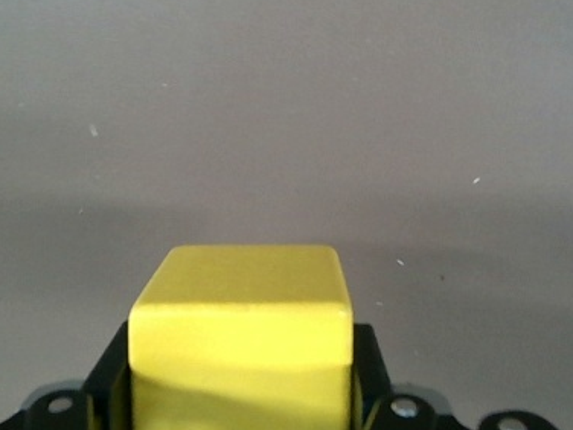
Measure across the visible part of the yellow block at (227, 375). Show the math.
Real span ~ 4.8 cm
Edges: (133, 375), (349, 375)
Apparent span = 349 - 133 = 216 px
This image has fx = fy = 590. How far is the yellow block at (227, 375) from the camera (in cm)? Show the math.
Distance from the camera = focal length * real span / apparent span = 590 * 4.8 / 216 = 13.1 cm
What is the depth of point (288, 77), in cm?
28.6
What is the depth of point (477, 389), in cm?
30.4
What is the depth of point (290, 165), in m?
0.292
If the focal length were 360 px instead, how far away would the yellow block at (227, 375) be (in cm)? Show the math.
Distance from the camera = focal length * real span / apparent span = 360 * 4.8 / 216 = 8.0 cm
